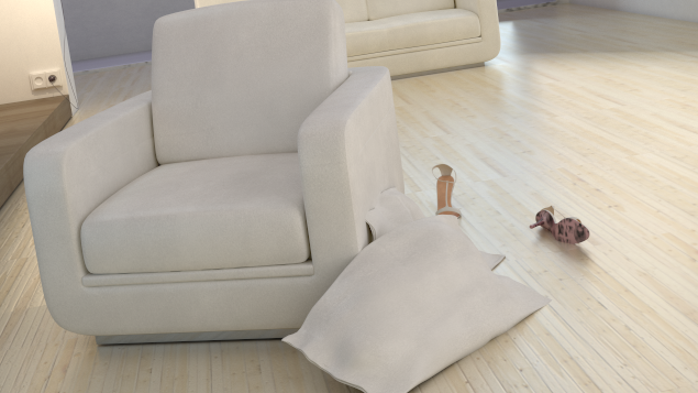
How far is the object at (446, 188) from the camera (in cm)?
350.9
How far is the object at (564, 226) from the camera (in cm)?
309.4
